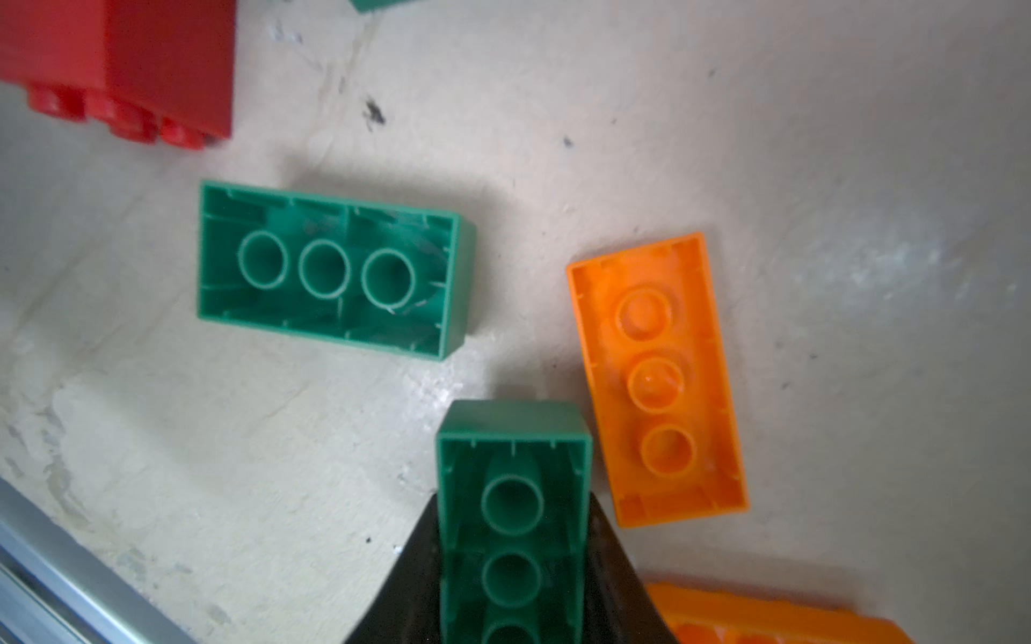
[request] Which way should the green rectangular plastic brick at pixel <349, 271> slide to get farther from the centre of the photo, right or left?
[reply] left
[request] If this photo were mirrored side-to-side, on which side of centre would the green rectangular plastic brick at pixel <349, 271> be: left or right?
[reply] right
